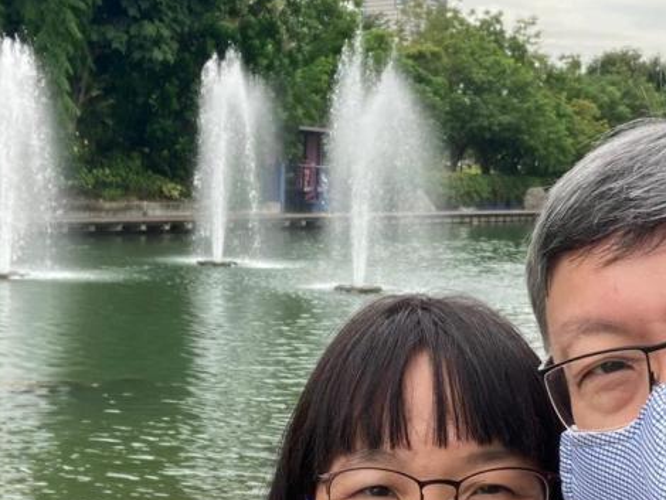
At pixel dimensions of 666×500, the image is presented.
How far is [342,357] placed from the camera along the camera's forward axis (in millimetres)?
1628

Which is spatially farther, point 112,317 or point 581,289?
point 112,317

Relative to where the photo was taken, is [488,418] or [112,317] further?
[112,317]

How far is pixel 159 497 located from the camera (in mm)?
7296

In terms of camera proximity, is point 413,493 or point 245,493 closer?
point 413,493

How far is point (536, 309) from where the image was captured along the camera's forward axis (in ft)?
5.14

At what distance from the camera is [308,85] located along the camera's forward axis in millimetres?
40151

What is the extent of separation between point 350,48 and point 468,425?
131ft

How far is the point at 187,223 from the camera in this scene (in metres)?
33.9

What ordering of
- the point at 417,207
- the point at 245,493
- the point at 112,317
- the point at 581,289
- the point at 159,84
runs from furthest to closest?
the point at 417,207
the point at 159,84
the point at 112,317
the point at 245,493
the point at 581,289

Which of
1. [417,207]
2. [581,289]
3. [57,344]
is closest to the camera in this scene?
[581,289]

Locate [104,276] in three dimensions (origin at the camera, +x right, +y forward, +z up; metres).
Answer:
(-3.62, 20.33, -0.44)

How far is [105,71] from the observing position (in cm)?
3565

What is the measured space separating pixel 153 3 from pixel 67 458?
2684 cm

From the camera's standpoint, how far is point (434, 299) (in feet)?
5.50

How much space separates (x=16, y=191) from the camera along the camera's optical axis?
26603mm

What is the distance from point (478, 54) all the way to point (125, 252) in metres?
27.9

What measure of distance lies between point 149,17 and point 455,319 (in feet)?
110

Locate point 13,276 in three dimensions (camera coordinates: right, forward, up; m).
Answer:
(-4.86, 19.69, -0.43)

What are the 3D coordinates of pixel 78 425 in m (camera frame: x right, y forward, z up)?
(-1.81, 9.10, -1.26)

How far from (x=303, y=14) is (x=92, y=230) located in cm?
1017

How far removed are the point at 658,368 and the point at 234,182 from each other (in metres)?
37.0

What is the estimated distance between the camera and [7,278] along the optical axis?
63.9ft
